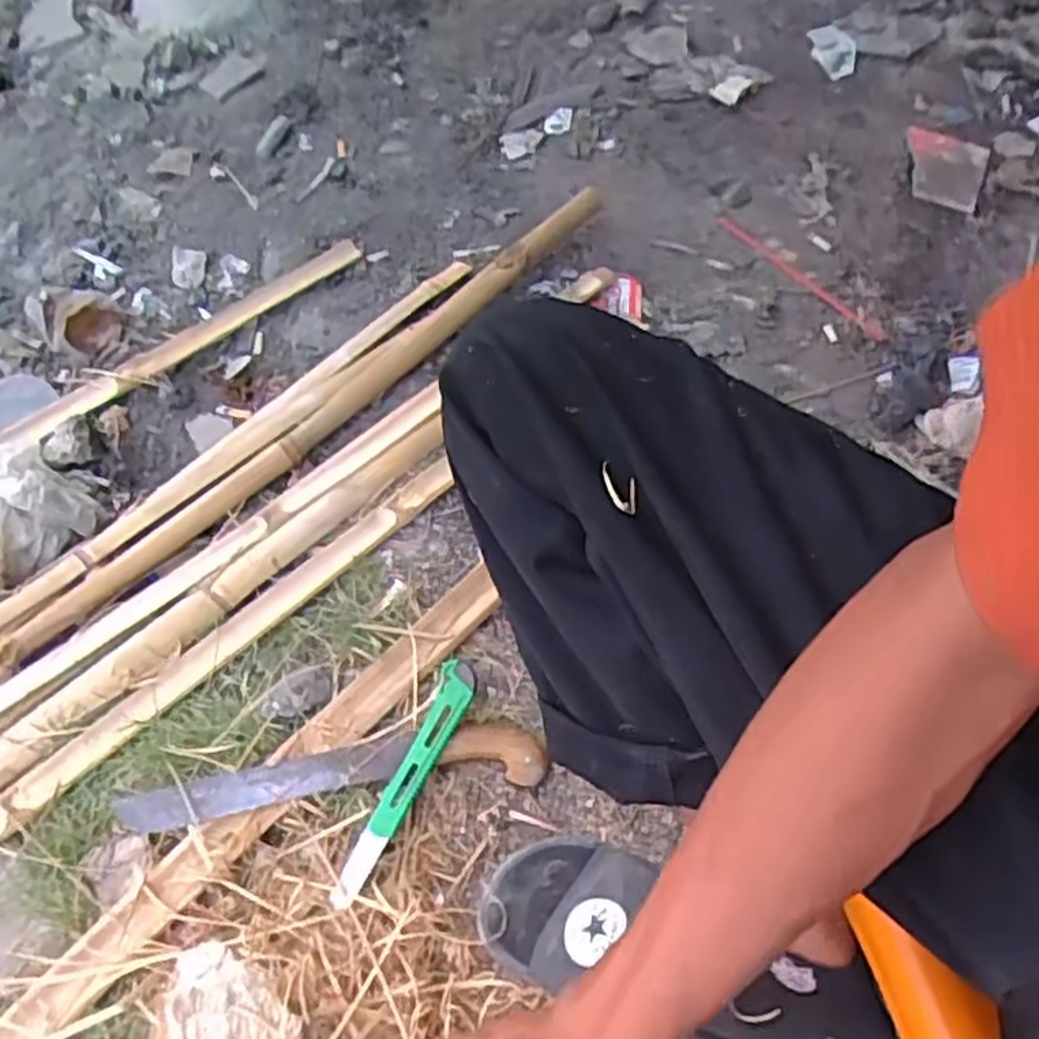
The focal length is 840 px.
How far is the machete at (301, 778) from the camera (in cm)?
64.4
